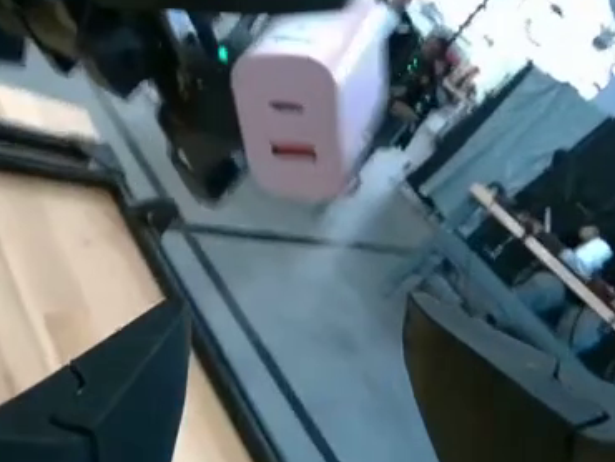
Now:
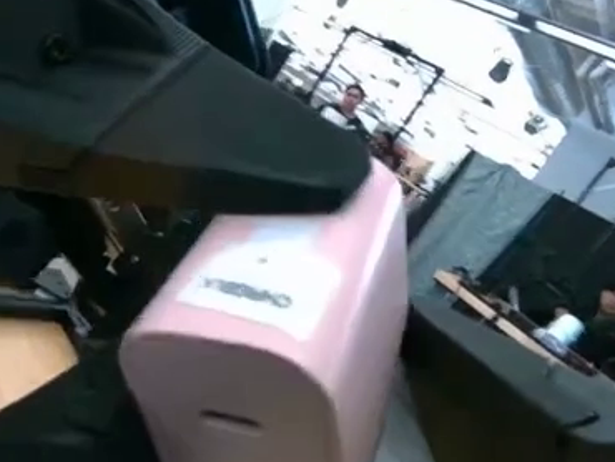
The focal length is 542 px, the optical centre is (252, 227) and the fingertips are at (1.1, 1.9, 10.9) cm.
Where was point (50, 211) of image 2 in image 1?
[147, 46]
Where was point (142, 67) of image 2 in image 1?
out of view
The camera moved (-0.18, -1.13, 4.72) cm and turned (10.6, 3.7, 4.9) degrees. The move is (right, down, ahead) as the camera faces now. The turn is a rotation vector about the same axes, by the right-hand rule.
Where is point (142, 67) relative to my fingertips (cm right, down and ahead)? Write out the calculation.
Match in image 1: out of view, so can't triangulate
Depth by eye ≈ 9.2 cm
Right of the camera = (x − centre x) × depth / focal length = (142 − 252) × 9.2 / 542 = -1.9 cm
Down from the camera = (y − centre y) × depth / focal length = (67 − 227) × 9.2 / 542 = -2.7 cm
Offset = (right, down, depth) − fingertips = (-1.9, -2.7, 9.2) − (1.1, 1.9, 10.9) = (-3.0, -4.6, -1.7) cm
If I closed now, would that point be between the fingertips? no
